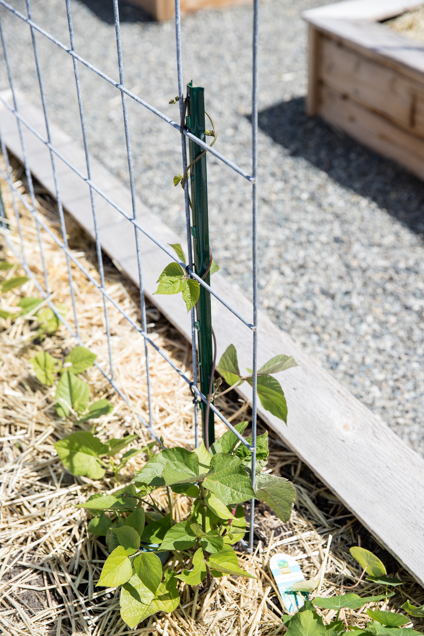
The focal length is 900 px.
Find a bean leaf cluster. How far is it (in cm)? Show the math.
Location: (158, 526)
Edges: (106, 542), (279, 477)
Apparent size = sqrt((279 - 106)^2 + (542 - 477)^2) = 185 px
Real size: about 20.3 cm
Distance from the camera = focal length * real size / apparent size = 900 * 20.3 / 185 = 98.8 cm
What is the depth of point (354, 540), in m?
1.12
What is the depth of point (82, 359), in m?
1.26
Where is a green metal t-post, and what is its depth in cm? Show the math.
Location: (201, 247)
Edges: (194, 87), (209, 443)
Apparent size = sqrt((209 - 194)^2 + (443 - 87)^2) = 356 px
Real size: about 37.0 cm
Distance from the camera = focal length * real size / apparent size = 900 * 37.0 / 356 = 93.5 cm
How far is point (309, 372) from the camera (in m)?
1.24
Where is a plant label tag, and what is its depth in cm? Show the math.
Location: (287, 580)
Edges: (280, 553), (296, 611)
Apparent size = sqrt((296 - 280)^2 + (611 - 553)^2) = 60 px
Real size: about 7.1 cm
Distance from the camera = focal length * real size / apparent size = 900 * 7.1 / 60 = 106.5 cm
